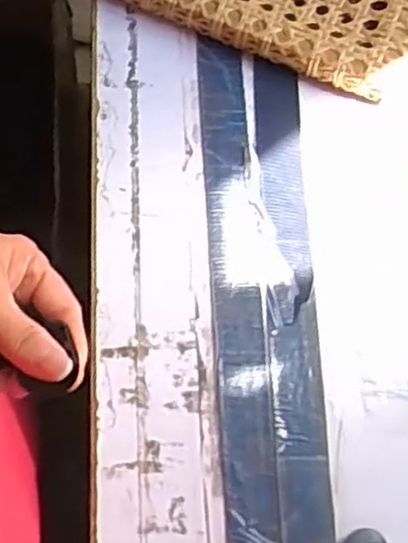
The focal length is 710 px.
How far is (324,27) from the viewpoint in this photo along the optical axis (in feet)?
1.93

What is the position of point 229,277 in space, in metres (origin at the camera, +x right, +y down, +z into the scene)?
(0.019, 0.004, 0.548)

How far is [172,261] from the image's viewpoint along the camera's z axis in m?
0.55

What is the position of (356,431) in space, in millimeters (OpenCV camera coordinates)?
(107, 112, 530)

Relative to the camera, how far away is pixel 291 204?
56.9 centimetres

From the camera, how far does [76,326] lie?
0.39 meters

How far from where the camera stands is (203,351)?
1.758 feet

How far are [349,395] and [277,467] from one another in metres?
0.07

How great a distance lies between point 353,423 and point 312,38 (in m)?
0.31

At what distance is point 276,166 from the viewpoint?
1.899 ft

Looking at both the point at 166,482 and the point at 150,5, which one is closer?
the point at 166,482

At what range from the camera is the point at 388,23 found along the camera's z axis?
1.942 ft

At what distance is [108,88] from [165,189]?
0.10m

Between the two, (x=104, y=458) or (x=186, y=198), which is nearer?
(x=104, y=458)

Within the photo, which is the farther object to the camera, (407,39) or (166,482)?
(407,39)

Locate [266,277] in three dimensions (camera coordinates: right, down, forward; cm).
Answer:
(4.7, 0.4, 54.8)

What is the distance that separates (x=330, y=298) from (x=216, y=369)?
0.336 feet

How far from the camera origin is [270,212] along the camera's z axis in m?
0.56

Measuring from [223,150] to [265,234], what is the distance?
3.02 inches

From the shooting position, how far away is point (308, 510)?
51.5 centimetres
